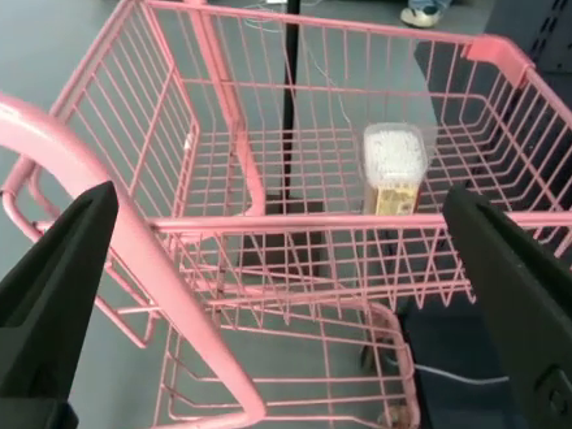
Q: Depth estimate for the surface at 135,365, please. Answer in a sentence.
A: Measured from the camera, the surface at 135,365 is 92.2 centimeters away.
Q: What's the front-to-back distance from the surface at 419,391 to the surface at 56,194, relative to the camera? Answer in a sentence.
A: Along the optical axis, the surface at 56,194 is offset behind the surface at 419,391 by 46.9 centimeters.
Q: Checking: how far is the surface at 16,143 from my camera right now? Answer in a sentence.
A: The camera is separated from the surface at 16,143 by 20.7 centimeters.
